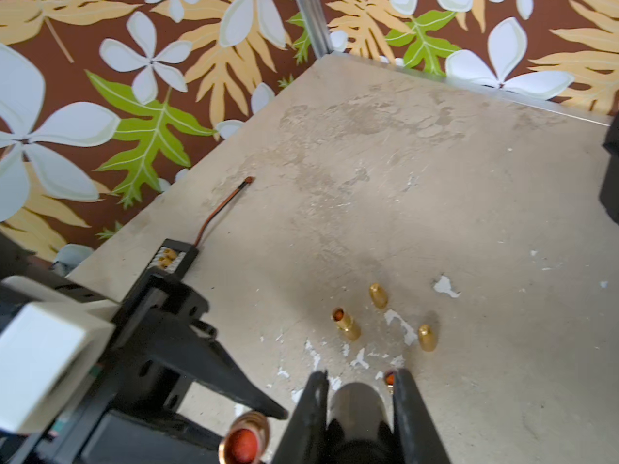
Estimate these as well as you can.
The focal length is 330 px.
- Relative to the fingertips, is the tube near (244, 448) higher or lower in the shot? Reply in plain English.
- The tube near (244, 448) is lower in the shot.
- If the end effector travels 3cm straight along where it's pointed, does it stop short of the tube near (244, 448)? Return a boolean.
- False
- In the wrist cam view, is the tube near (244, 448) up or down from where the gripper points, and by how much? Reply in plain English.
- In the eye-in-hand camera, the up/down gap between the gripper's aim and the tube near (244, 448) is 5.3cm down.
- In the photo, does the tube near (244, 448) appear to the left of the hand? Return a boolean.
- True
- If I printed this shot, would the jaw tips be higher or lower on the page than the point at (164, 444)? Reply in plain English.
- In the shot, the jaw tips appear higher than the point at (164, 444).
